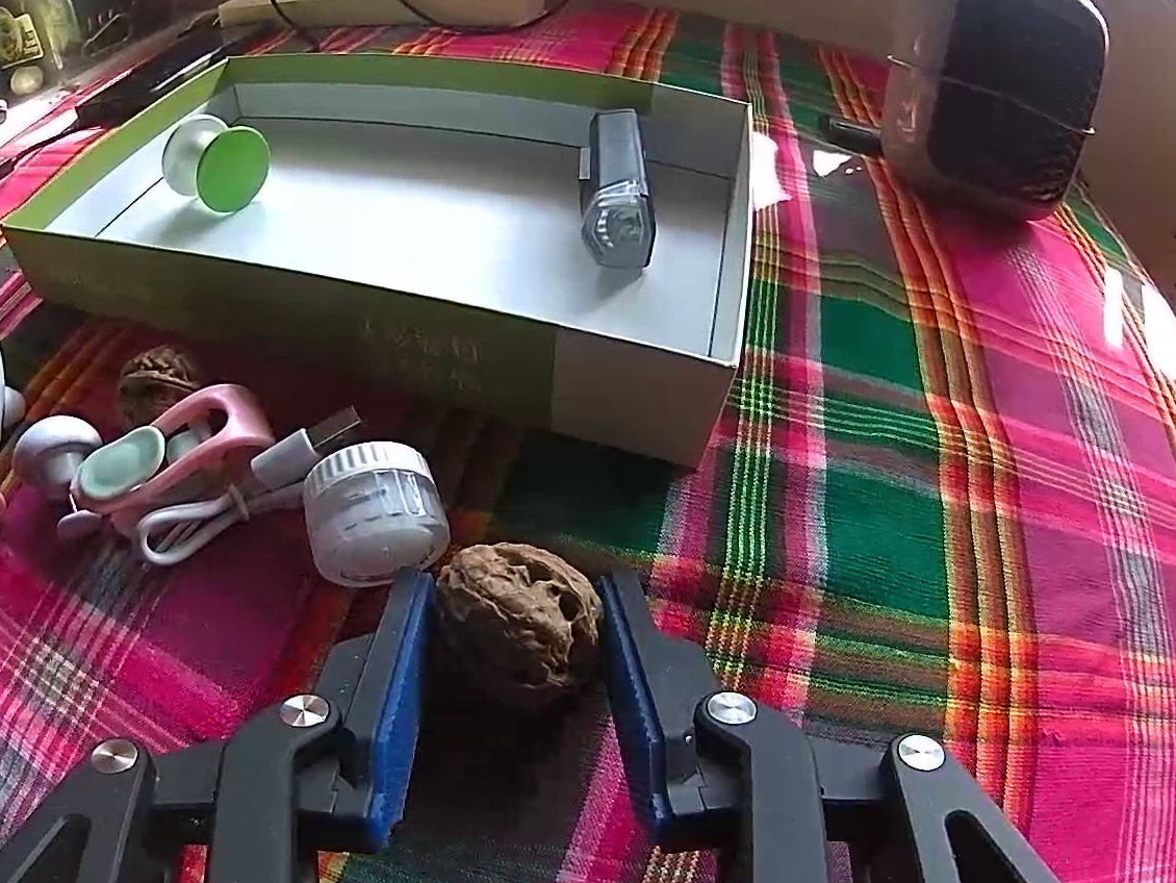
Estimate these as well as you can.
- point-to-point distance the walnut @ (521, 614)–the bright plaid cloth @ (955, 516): 12 cm
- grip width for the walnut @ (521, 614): 3 cm
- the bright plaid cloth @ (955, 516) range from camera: 14 cm
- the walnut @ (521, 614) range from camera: 10 cm
